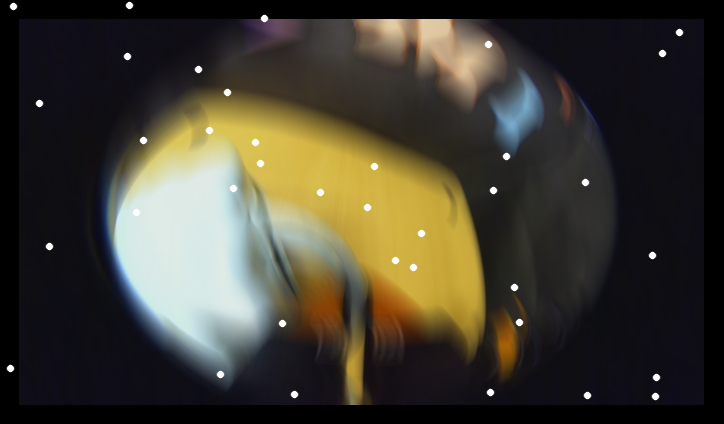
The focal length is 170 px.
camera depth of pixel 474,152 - 473 millimetres
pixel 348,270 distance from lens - 136 millimetres
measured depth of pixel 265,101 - 311 millimetres
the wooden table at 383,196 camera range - 411 millimetres
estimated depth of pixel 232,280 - 77 millimetres
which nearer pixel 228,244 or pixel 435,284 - pixel 228,244
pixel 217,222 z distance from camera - 84 millimetres
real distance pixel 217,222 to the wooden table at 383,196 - 364 millimetres
